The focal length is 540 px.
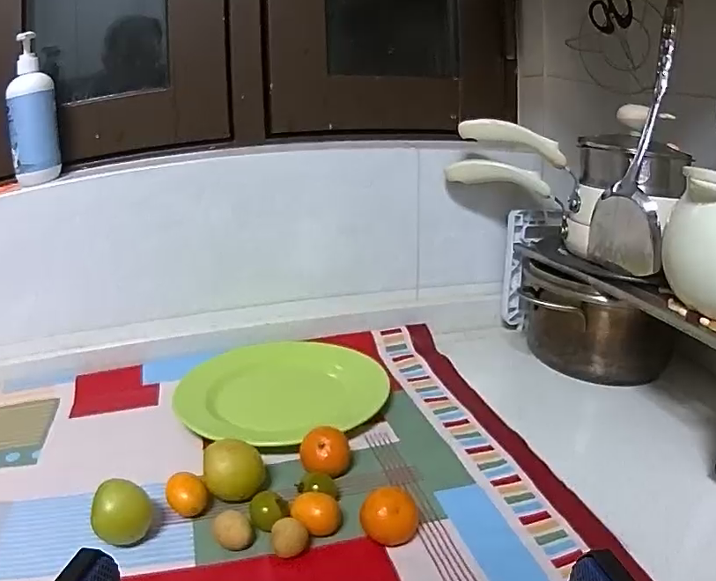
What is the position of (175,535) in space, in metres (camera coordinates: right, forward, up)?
(-0.136, 0.354, -0.177)

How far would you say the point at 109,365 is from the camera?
1.991 ft

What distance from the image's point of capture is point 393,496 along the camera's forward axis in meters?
0.350

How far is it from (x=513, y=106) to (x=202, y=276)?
0.500m

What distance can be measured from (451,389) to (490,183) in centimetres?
29.4

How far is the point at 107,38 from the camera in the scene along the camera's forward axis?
1.922ft

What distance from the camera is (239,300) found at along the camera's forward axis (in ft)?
2.148

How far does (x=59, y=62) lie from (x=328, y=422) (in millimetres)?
558

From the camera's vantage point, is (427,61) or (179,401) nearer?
(179,401)

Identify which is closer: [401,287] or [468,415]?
[468,415]

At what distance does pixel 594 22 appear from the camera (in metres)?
0.612

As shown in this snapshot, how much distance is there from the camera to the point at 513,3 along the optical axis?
0.695m

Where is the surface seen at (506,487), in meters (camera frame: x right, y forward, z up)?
(0.122, 0.407, -0.156)

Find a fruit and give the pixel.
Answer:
(389, 513)

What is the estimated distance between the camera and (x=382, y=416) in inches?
20.52

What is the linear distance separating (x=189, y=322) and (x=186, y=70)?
1.048 feet

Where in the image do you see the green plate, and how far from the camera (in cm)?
(281,393), 56.0 cm

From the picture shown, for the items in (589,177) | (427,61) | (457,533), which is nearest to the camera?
(457,533)

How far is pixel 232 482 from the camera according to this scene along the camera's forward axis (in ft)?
1.244
